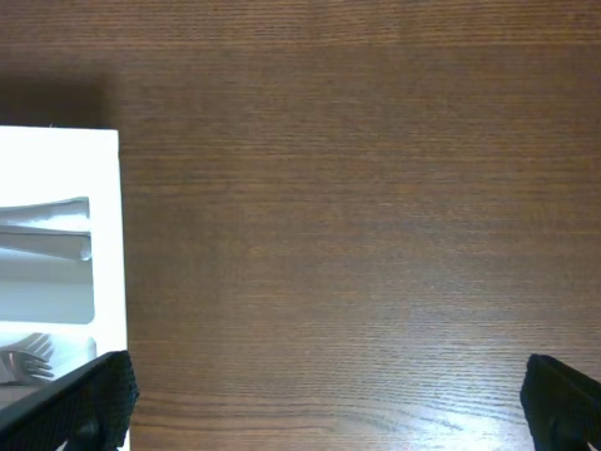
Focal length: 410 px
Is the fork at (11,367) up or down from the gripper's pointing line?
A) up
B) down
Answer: B
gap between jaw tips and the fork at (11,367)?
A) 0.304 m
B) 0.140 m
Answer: A
